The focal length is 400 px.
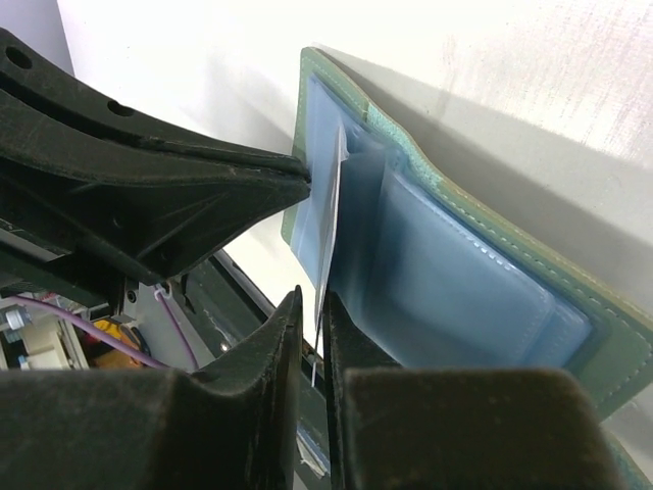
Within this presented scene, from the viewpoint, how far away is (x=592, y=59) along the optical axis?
3.71 inches

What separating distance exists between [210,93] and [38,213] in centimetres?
14.6

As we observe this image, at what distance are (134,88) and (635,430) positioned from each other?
1.343ft

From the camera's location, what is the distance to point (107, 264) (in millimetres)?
171

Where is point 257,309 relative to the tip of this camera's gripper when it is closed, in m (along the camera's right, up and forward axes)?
(-0.050, -0.029, 0.165)

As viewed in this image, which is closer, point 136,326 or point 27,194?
point 27,194

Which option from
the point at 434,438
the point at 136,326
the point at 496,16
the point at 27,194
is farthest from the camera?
the point at 136,326

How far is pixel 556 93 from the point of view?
0.336 feet

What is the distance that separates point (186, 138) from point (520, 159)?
12.4 cm

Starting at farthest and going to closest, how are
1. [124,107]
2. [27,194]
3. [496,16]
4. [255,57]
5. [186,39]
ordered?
[186,39], [255,57], [124,107], [27,194], [496,16]

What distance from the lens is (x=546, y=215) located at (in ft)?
0.375

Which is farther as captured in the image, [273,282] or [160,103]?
[160,103]

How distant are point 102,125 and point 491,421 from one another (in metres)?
0.157

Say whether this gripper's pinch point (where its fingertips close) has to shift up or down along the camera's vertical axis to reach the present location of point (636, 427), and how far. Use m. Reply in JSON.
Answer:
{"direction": "down", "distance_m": 0.032}

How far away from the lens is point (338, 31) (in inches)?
6.01

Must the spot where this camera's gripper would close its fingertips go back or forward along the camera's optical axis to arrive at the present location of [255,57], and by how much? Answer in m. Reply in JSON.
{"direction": "forward", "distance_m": 0.051}

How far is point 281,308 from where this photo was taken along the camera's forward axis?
4.82 inches

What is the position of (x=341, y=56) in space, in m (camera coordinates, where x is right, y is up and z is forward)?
(0.005, 0.074, 0.155)

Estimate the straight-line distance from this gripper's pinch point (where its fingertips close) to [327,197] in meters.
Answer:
0.044

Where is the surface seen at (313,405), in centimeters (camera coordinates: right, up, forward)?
(-1.1, -11.2, 28.2)

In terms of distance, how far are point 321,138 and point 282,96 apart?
0.042m

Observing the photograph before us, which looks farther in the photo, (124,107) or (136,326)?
(136,326)

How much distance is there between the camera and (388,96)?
14.4 cm

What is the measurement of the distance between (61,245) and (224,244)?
0.223ft

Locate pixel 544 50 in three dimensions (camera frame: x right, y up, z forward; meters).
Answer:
(0.055, 0.050, 0.101)

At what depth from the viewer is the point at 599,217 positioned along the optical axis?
0.341 feet

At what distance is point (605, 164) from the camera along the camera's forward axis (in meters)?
0.099
